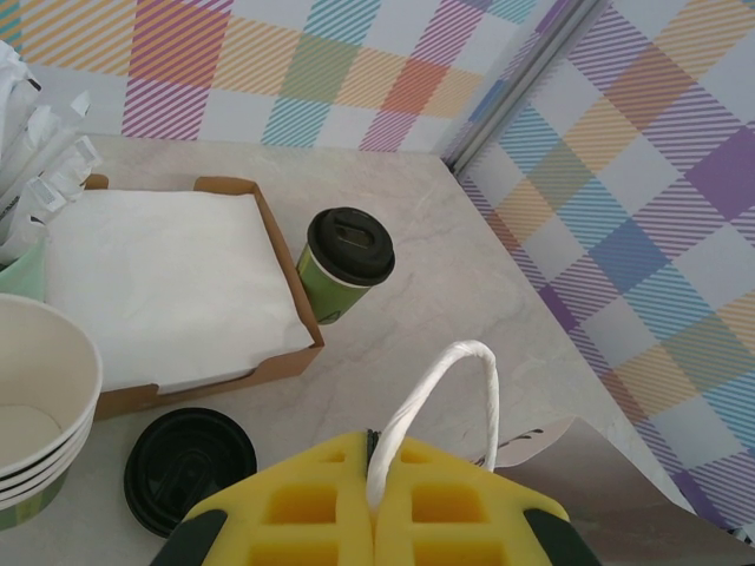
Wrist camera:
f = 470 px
If a curtain were drawn across the photo starting from the left edge, would the black lid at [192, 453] be hidden before the centre is? Answer in JSON. Answer: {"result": "yes"}
Nudging the box at [122, 401] so it sits further from the image's vertical centre line means moving it which way, right or left? Answer in JSON. Answer: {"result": "left"}
Which side of the image, left or right, is farther from the black lid? Answer in JSON. Answer: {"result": "right"}
